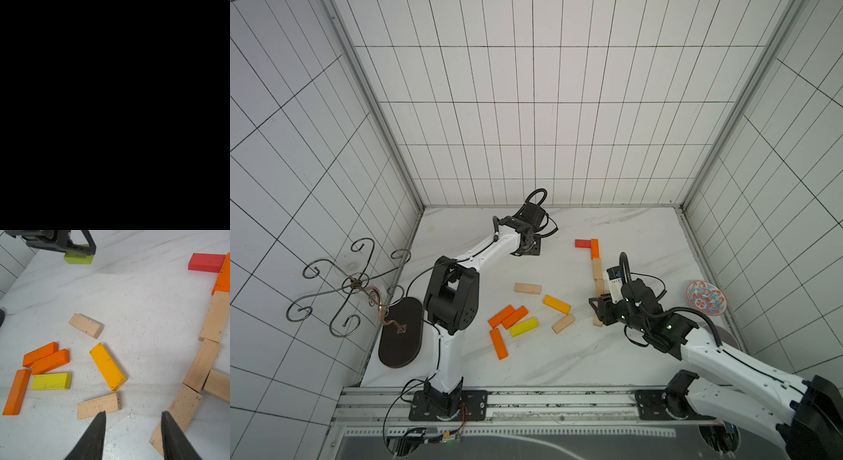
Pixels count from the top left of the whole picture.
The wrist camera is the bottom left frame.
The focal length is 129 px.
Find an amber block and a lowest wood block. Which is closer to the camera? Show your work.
Amber block: at (107, 366), depth ≈ 23.4 cm
Lowest wood block: at (178, 409), depth ≈ 17.7 cm
Compare the depths: 17.7 < 23.4
Answer: lowest wood block
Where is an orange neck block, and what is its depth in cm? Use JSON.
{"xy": [229, 271], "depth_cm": 23.5}
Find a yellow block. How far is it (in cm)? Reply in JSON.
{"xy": [51, 381], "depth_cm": 25.9}
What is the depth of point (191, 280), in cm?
26.9
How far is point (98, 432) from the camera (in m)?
0.08
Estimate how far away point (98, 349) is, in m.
0.25
